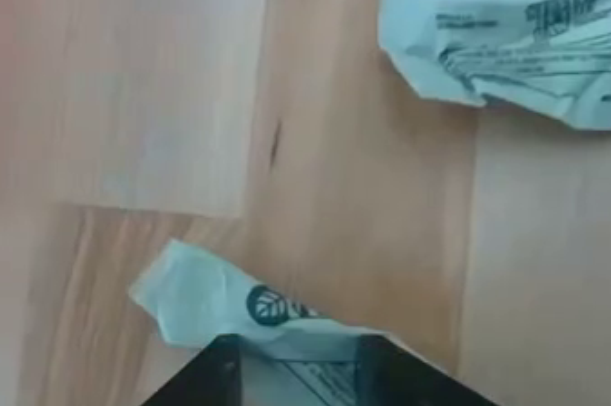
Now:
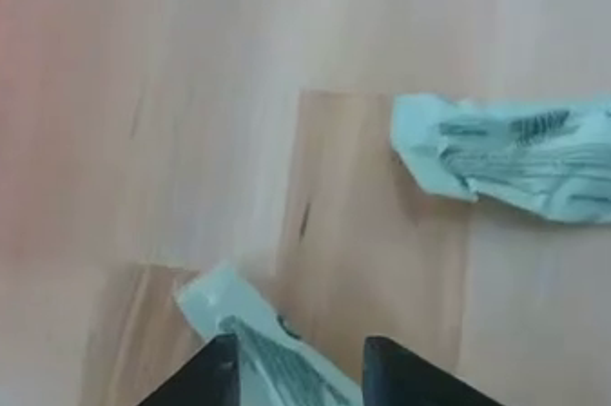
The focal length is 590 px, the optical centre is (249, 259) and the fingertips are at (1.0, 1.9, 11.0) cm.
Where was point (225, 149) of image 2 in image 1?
[178, 61]
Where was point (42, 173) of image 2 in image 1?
out of view
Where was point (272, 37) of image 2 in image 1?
out of view
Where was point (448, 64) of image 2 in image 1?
out of view
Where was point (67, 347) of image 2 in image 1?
[7, 303]
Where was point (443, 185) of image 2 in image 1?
[443, 90]
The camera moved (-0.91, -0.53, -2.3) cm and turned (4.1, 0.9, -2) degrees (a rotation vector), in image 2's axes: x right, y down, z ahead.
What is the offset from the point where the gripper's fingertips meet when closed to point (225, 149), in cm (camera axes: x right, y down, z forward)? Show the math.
Match in image 1: (178, 61)
Lens distortion: small
With the camera's turn undone = (178, 61) rotated by (-4.1, -0.9, 2) degrees = (176, 104)
Disparity in x = 176 - 225 = -49 px
Pixels from centre = 176 - 249 = -73 px
Depth = (focal length · move right - pixels from centre · move ahead) / disparity = (590 · (-0.91) - (-73) · (-2.3)) / (-49) = (-536.9 - 167.9) / (-49) = -704.8 / (-49) = 14.4 cm
Right of the camera = (x - centre x) · depth / focal length = (225 - 249) · 14.4 / 590 = -0.6 cm
Down from the camera = (y - centre y) · depth / focal length = (149 - 259) · 14.4 / 590 = -2.7 cm
From the fingertips = (right, down, depth) - fingertips = (-0.6, -2.7, 14.4) - (1.0, 1.9, 11.0) = (-1.6, -4.6, 3.4) cm
If I closed now, would that point be between the fingertips? no
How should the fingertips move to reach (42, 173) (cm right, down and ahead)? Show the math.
Match in image 1: out of view, so can't triangulate
Depth by eye ≈ 15.0 cm
Right of the camera = (x - centre x) · depth / focal length = (42 - 249) · 15.0 / 590 = -5.3 cm
Down from the camera = (y - centre y) · depth / focal length = (173 - 259) · 15.0 / 590 = -2.2 cm
From the fingertips = (right, down, depth) - fingertips = (-5.3, -2.2, 15.0) - (1.0, 1.9, 11.0) = (-6.3, -4.1, 4.0) cm
If I closed now, would that point be between the fingertips? no
